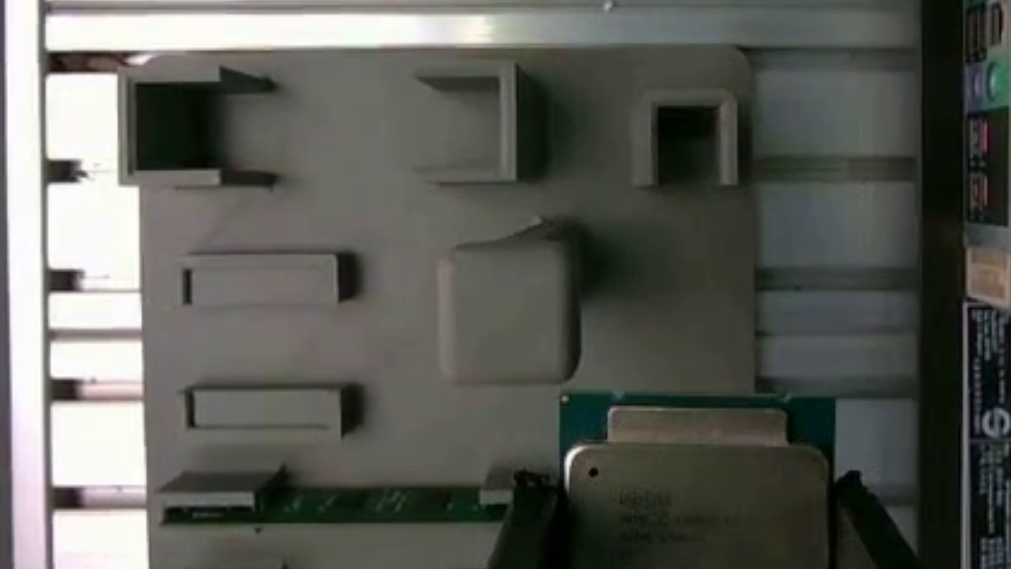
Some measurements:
Prompt: How wide must the gripper open to fit around the raised grey pedestal?
Response: About 2.9 cm

Prompt: camera to the cpu distance pls
Response: About 15.0 cm

Prompt: The green module is how far from the camera?
Response: About 32.5 cm

Prompt: Is the grey fixture plate or is the raised grey pedestal the farther one from the camera?
Response: The grey fixture plate

